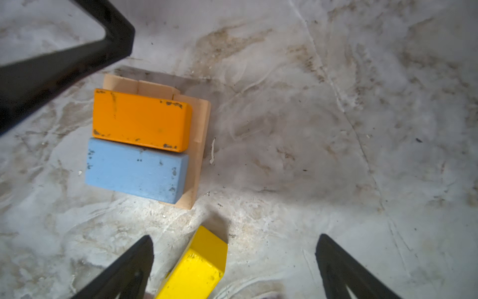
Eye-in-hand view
Where do I need to move, side to side and up and down, to be pointing at the yellow block at pixel [199, 261]?
=> left by 1 in, down by 1 in
how much do we shift the wrist sideways to center the fingers on the orange block at pixel [141, 120]
=> left by 2 in
How far away is the blue block at pixel [136, 171] from the hand's fingertips?
=> 3 in
